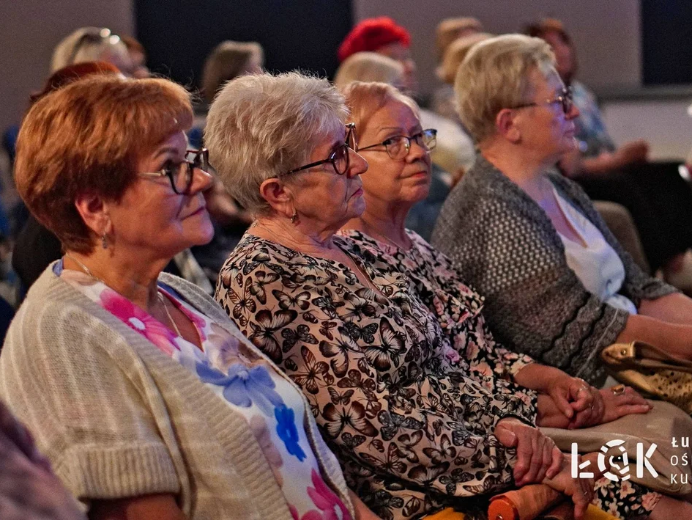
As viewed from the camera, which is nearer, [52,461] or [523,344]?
[52,461]

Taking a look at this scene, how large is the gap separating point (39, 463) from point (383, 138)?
54.3 inches

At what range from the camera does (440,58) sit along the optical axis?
626 centimetres

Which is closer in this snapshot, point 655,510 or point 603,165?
point 655,510

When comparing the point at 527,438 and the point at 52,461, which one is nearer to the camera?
the point at 52,461

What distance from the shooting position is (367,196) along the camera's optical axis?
92.7 inches

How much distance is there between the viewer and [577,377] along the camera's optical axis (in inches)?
93.7

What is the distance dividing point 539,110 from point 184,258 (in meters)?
1.04

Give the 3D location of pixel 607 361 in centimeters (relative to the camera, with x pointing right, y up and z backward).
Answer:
(61, -24, -235)

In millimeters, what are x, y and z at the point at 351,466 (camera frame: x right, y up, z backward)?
(9, -371, -1809)

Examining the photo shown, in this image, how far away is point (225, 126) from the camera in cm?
197

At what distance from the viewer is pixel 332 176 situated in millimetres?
1961

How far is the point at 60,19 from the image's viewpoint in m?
8.21

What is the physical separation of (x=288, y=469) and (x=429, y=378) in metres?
0.47

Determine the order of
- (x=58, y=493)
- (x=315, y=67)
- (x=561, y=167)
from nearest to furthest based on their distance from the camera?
(x=58, y=493) → (x=561, y=167) → (x=315, y=67)

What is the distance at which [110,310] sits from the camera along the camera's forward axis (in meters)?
1.50

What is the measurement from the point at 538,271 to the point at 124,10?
20.6ft

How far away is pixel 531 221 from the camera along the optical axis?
252 cm

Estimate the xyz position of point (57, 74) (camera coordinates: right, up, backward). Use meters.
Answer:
(-0.69, 0.45, -2.41)

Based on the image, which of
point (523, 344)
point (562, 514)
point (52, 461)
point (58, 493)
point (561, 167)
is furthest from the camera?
point (561, 167)

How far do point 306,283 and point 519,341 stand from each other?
0.84 m

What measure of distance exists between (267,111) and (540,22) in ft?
12.8

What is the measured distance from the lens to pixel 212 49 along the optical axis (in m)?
7.95
